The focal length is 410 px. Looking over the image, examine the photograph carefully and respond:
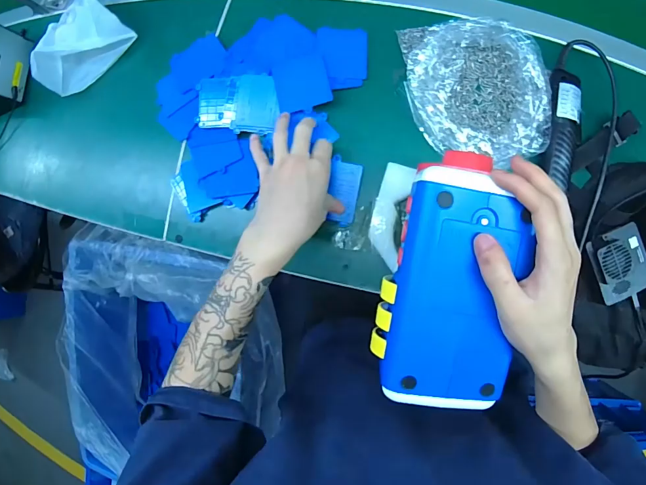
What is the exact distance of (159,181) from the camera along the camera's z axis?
0.487 metres

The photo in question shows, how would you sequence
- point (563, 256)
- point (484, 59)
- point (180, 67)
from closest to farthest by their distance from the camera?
point (563, 256) → point (484, 59) → point (180, 67)

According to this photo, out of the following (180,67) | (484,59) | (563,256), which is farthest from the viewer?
(180,67)

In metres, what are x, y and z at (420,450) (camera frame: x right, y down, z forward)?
(0.072, 0.165, 0.281)

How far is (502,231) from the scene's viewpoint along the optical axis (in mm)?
264

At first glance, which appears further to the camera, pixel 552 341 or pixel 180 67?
pixel 180 67

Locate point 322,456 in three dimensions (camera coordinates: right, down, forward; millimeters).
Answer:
(-4, 167, 284)

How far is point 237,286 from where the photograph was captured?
35.0 cm

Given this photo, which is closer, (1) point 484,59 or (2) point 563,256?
(2) point 563,256

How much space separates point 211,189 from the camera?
0.464 m

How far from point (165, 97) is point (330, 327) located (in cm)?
37.5

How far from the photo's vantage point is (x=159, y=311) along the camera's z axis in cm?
100.5

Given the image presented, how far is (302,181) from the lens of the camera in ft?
1.215

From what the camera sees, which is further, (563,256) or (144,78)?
(144,78)

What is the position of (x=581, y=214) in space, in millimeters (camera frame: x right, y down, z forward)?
(296, -31, 396)

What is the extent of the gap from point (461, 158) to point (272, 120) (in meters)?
0.224

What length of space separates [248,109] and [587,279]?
17.19 inches

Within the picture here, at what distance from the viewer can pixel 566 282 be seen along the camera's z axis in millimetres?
235

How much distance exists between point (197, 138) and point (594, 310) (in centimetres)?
51.2

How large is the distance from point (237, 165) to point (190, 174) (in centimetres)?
6.5

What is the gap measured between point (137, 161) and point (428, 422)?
1.517 feet

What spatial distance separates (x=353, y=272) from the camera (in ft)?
1.458

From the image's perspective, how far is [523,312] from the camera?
0.242 metres
